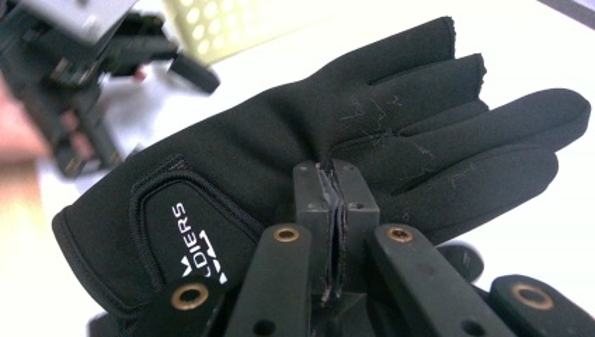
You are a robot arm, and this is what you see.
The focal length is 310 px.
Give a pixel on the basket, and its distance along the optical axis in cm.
[232, 21], 27.1 centimeters
